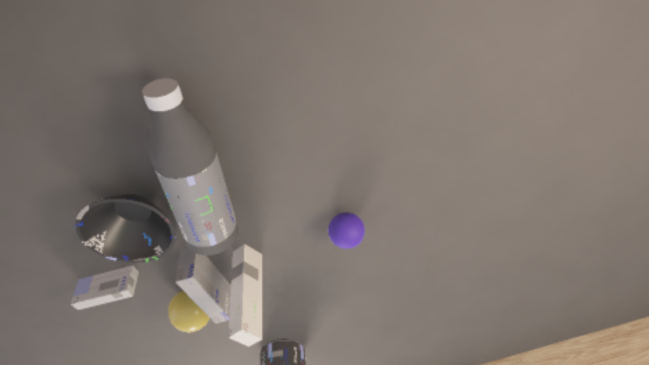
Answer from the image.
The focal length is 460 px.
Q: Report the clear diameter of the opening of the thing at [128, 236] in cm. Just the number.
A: 9.4
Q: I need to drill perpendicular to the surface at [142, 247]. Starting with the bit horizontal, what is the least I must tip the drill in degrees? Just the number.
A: 37
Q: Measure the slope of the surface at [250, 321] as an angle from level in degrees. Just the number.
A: 90
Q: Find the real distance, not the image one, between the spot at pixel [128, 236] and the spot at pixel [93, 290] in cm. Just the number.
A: 10.9
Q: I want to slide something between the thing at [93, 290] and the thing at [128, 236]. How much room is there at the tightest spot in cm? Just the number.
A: 5.6
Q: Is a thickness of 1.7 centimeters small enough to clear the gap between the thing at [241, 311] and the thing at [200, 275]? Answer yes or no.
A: yes
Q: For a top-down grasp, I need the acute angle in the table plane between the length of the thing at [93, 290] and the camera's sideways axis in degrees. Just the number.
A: 15
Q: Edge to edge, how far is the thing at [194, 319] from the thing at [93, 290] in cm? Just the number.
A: 5.3
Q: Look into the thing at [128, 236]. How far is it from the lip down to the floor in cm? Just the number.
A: 3.5
